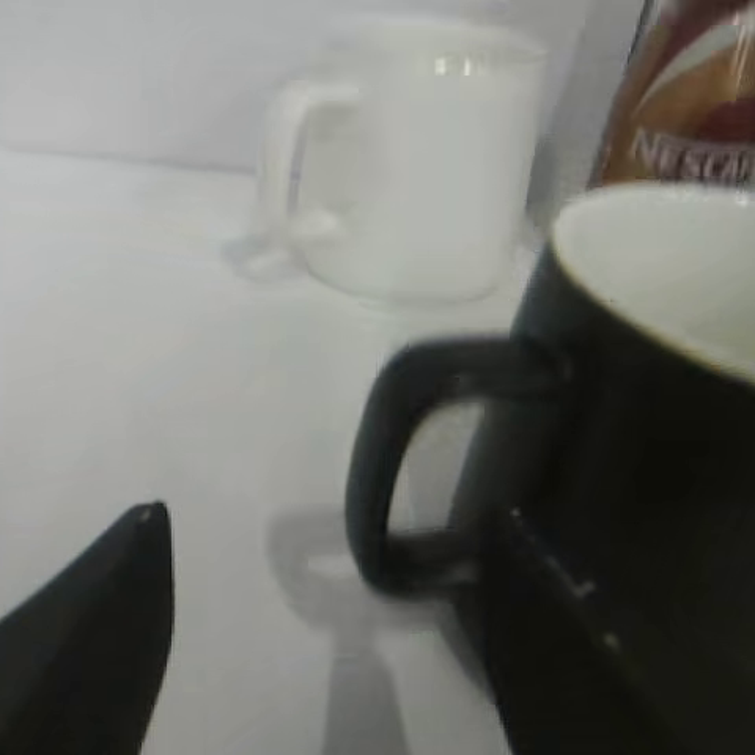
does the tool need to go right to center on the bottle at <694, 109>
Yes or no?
yes
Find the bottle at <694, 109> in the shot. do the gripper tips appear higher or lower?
lower
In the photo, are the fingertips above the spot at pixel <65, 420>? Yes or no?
no
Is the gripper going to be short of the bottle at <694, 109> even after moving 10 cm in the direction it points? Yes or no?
yes
